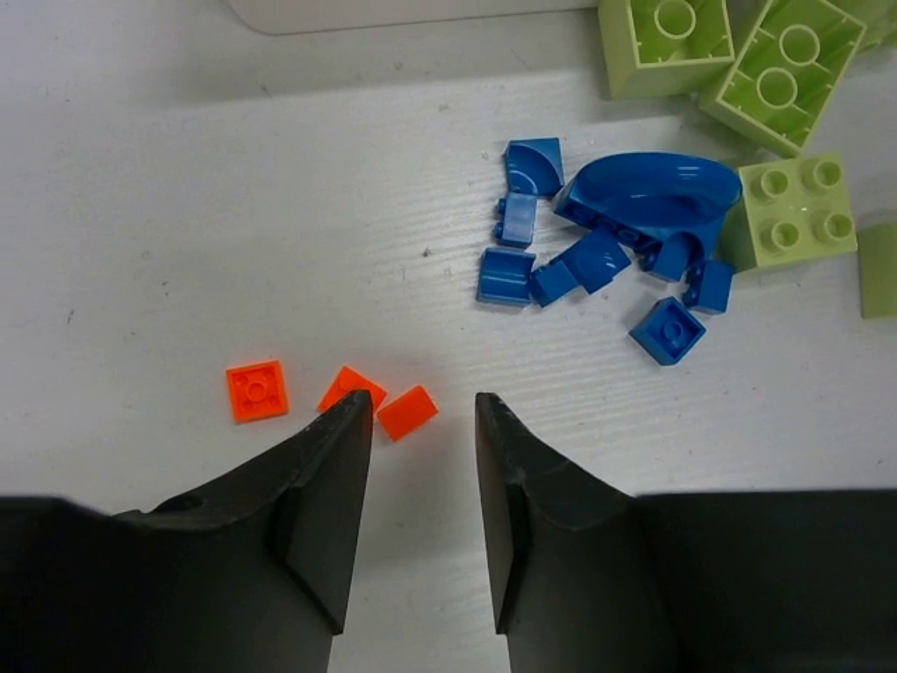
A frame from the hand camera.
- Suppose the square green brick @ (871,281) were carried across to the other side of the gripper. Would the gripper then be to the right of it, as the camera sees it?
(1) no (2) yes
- (2)
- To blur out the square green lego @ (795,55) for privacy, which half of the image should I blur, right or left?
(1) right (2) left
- (1)
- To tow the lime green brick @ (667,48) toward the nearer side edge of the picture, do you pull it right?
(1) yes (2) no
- (1)
